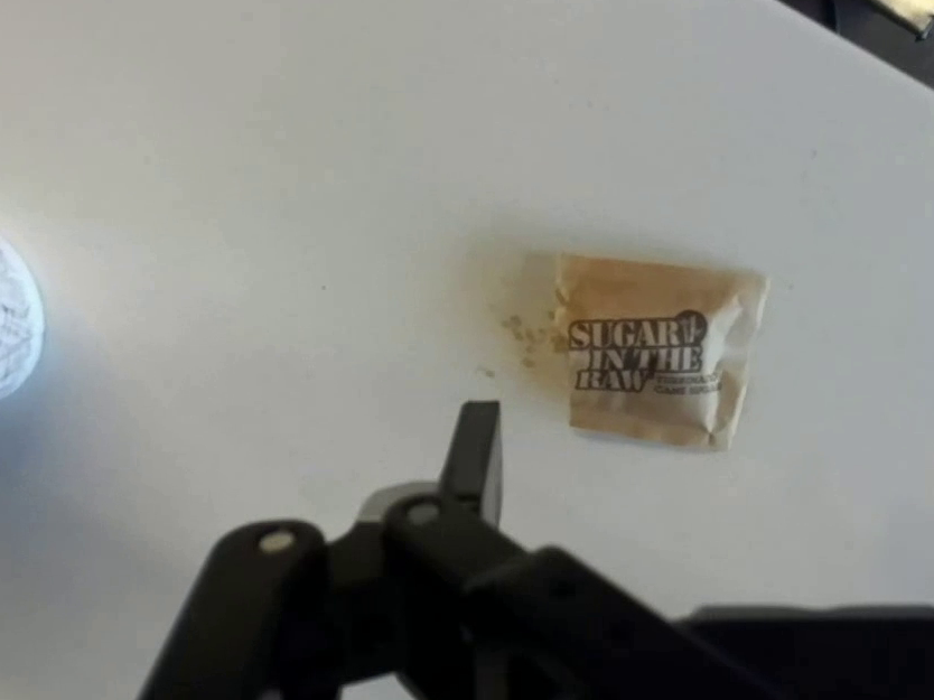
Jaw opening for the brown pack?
Approx. 2.1 inches
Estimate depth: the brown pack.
Approx. 8.2 inches
